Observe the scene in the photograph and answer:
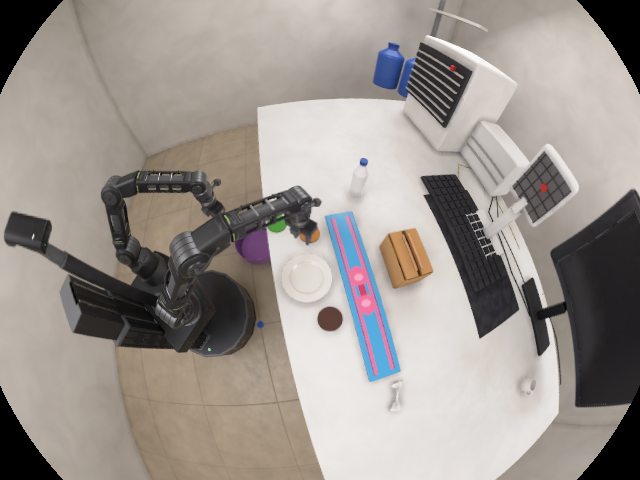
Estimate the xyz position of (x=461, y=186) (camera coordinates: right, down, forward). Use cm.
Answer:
(86.6, -32.7, 106.9)

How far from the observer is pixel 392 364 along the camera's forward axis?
2.208 feet

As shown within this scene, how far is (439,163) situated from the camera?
1178mm

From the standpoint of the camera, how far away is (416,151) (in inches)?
47.59

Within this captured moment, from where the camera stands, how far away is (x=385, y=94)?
7.716ft

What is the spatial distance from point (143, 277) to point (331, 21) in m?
2.691

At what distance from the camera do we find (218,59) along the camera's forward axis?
1481 millimetres

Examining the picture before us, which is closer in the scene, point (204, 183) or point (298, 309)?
point (204, 183)

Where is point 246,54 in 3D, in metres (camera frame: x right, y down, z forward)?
(-0.777, -1.962, 1.537)

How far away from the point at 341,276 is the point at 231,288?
0.813 meters

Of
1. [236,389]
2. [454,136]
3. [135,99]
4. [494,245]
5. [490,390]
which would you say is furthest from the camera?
[135,99]

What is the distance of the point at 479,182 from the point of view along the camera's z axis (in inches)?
44.92

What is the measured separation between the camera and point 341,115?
1340 millimetres

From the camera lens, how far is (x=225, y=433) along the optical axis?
39.32 inches

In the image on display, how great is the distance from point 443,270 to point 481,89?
107.6 cm

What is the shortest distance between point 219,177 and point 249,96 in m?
1.077

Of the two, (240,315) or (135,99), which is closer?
(240,315)

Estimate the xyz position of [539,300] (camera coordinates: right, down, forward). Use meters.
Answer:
(1.333, 0.367, 0.749)

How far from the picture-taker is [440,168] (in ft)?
3.793

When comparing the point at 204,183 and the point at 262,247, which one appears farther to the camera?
the point at 262,247

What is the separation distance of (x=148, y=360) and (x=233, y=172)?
2.010m

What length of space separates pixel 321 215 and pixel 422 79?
1203mm

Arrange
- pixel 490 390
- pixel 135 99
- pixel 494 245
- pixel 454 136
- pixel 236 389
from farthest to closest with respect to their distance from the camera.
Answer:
pixel 135 99 > pixel 236 389 > pixel 454 136 > pixel 494 245 > pixel 490 390
